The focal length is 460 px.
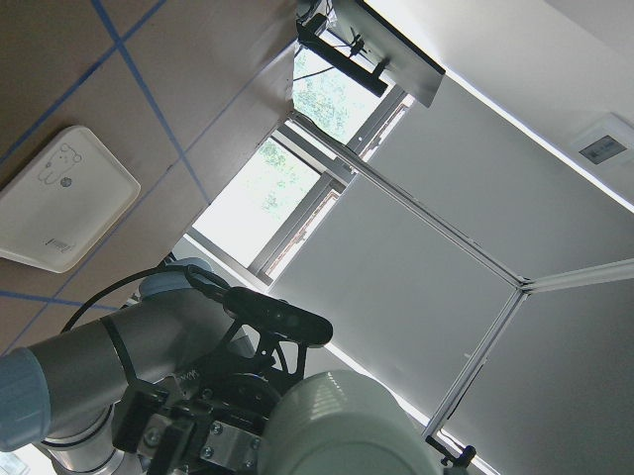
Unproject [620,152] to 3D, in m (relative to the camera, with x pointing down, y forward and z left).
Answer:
(-0.464, 2.447, -1.622)

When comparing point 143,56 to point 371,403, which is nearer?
point 371,403

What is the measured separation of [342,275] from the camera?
2613 mm

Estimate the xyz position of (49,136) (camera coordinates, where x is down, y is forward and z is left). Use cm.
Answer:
(-13.9, 61.7, 36.0)

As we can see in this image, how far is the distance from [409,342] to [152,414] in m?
2.43

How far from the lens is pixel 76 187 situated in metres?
0.74

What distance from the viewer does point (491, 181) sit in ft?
9.00

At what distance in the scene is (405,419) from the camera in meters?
0.20

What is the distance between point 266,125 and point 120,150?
625 millimetres

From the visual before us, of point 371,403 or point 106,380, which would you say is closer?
point 371,403

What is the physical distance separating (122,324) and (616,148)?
2753mm

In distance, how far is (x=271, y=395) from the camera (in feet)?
1.03

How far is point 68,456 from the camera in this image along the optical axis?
42.7cm

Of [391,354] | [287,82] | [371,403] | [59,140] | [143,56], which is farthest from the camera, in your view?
[391,354]

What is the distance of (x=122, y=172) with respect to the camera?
32.64 inches

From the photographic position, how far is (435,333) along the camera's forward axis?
8.313 feet

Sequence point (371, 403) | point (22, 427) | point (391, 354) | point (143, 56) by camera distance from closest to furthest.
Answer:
1. point (371, 403)
2. point (22, 427)
3. point (143, 56)
4. point (391, 354)

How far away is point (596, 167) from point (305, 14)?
7.205 feet

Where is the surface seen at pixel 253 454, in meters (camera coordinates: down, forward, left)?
(0.117, 0.250, 0.035)

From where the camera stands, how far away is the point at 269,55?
3.425ft

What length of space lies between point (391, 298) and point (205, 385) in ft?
7.61

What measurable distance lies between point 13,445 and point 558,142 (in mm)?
3036
